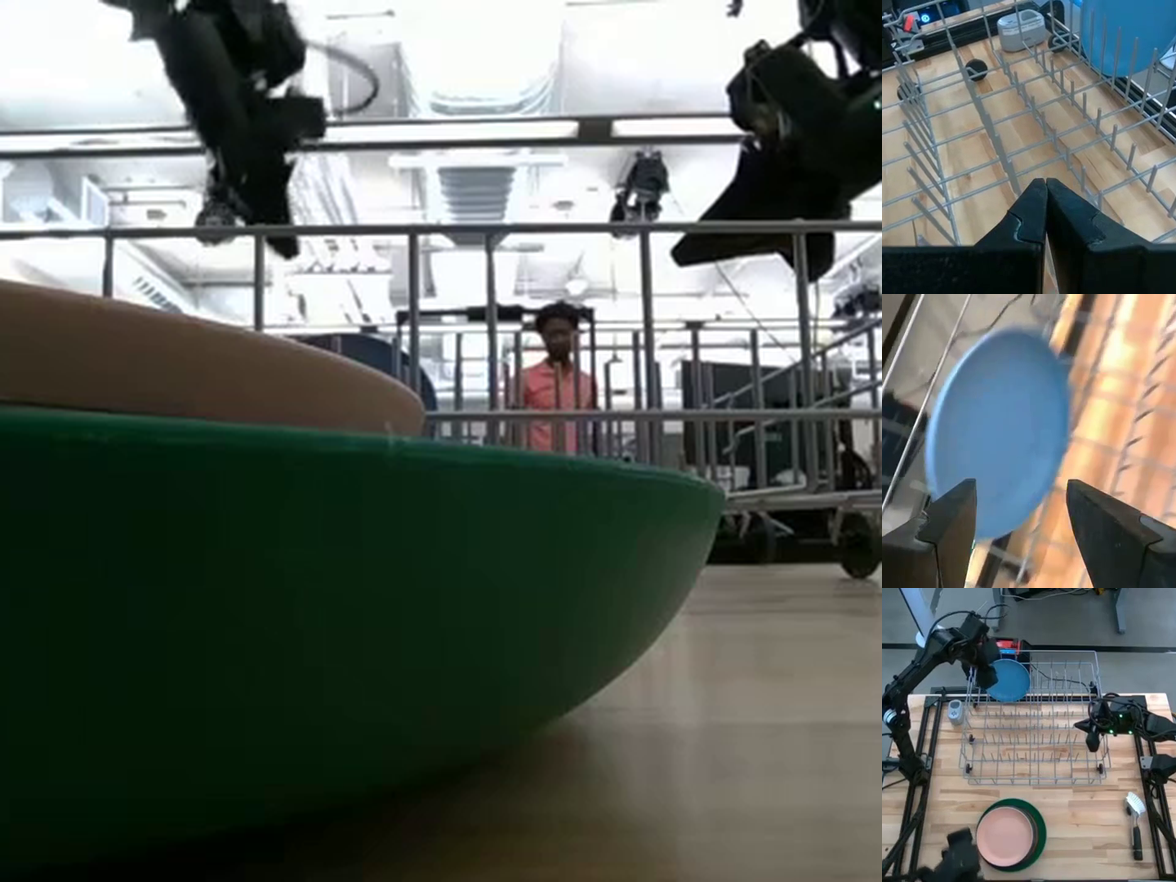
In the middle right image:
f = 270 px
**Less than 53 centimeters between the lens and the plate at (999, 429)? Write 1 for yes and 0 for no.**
1

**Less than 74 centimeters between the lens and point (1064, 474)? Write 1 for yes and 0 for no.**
1

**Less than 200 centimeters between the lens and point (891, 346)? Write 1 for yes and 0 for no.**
1

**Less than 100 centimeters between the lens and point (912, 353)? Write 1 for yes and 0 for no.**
0

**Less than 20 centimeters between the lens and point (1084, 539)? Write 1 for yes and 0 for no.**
1

